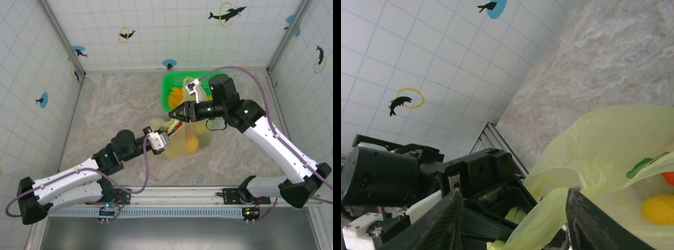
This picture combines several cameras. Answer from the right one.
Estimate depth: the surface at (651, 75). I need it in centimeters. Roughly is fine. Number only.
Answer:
40
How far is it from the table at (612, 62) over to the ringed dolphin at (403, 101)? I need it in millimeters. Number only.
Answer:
600
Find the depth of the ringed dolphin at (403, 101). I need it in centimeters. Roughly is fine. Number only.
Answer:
64
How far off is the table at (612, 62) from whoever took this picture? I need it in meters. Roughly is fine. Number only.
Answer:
0.47
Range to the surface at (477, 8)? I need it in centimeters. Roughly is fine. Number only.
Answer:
60
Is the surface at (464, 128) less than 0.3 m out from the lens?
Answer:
no
